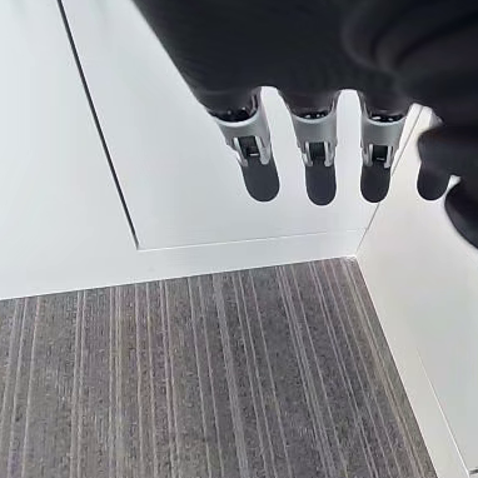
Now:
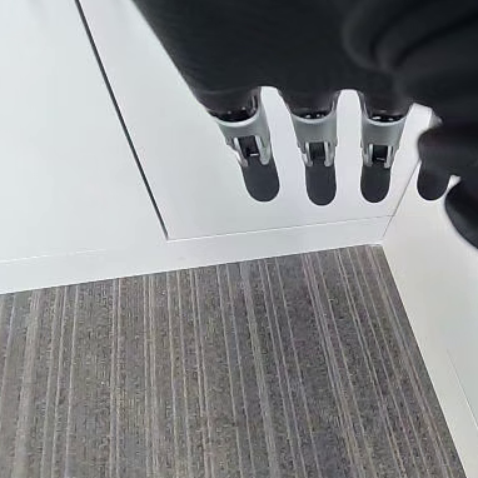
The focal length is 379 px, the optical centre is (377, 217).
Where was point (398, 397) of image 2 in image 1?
[373, 408]
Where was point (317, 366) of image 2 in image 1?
[291, 378]
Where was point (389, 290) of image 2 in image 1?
[364, 302]
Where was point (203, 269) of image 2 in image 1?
[174, 281]
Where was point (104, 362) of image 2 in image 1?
[66, 377]
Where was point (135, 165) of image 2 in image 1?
[109, 172]
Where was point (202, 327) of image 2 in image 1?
[171, 340]
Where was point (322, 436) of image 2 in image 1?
[296, 449]
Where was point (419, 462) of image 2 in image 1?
[395, 473]
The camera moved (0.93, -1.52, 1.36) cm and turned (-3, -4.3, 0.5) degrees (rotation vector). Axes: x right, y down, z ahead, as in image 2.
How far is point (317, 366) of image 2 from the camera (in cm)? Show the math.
Same point in image 1: (291, 378)
Lens distortion: small
With the camera's turn undone = (291, 378) rotated by (3, 4.3, -0.5) degrees = (323, 354)
Shift in y = 354 - 366 = -12 px
Pixels from centre = 354 - 217 = 137 px
Depth = (focal length × move down - pixels from centre × move ahead) / shift = (379 × (-1.52) - 137 × 1.36) / (-12) = (-576.08 - 186.32) / (-12) = -762.4 / (-12) = 63.5 cm
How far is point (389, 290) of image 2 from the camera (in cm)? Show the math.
Same point in image 1: (364, 302)
Lens distortion: small
With the camera's turn undone = (364, 302) rotated by (3, 4.3, -0.5) degrees = (393, 281)
Shift in y = 281 - 290 = -9 px, too small to triangulate
Depth ≈ 74.8 cm
